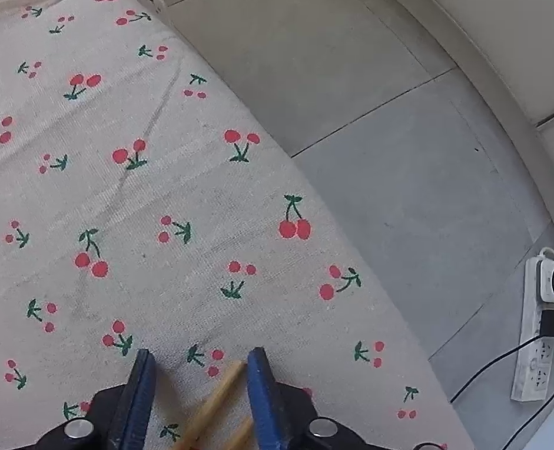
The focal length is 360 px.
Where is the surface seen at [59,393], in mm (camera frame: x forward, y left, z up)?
(106, 79, -62)

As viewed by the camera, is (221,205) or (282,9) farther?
(282,9)

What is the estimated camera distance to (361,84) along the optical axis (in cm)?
47.1

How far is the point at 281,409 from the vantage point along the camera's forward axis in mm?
85

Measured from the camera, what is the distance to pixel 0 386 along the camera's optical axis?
0.331ft

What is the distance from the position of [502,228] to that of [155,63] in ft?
1.689

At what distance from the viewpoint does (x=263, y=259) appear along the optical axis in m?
0.130

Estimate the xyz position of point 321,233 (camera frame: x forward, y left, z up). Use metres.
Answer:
(0.137, -0.017, -0.003)

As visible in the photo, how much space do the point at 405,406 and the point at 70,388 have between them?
13.2 cm

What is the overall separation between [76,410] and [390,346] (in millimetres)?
123

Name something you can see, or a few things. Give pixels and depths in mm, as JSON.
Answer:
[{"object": "cherry-print worktop", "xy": [86, 183], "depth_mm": 124}]

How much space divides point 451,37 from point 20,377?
64.8 cm

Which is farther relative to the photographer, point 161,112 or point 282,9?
point 282,9

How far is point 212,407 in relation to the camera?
11.4cm

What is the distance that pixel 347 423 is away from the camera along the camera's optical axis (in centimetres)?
12.3

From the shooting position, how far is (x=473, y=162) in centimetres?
48.2

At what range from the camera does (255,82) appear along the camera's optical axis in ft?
1.451

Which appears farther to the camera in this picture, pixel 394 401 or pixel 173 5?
pixel 173 5
